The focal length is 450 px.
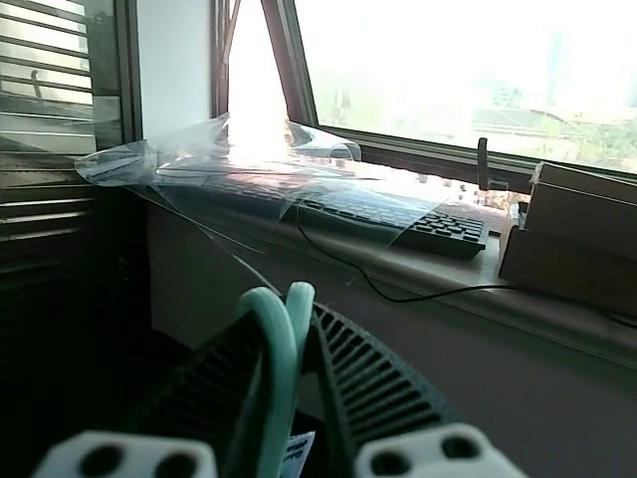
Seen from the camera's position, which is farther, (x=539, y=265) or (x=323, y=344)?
(x=539, y=265)

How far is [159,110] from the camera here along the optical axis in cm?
79.1

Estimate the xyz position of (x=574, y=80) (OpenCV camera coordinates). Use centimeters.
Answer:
(43.0, -28.0, 79.2)

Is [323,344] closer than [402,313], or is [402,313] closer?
[323,344]

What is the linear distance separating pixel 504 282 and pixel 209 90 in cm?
69.7

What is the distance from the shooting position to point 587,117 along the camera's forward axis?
0.803 meters

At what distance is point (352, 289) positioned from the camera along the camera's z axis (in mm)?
500

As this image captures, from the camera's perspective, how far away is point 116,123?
0.741 m

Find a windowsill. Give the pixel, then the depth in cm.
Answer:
(557,310), 38.8 cm

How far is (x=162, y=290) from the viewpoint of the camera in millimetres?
771

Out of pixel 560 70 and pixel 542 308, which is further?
pixel 560 70

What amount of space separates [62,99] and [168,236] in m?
0.251

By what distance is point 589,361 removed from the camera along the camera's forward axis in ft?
1.242

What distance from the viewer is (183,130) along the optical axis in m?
0.764

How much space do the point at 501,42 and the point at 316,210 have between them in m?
0.554

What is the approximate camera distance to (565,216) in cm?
37.6

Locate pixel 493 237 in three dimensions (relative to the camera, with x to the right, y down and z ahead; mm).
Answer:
(196, -2, 542)

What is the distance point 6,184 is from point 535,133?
886mm
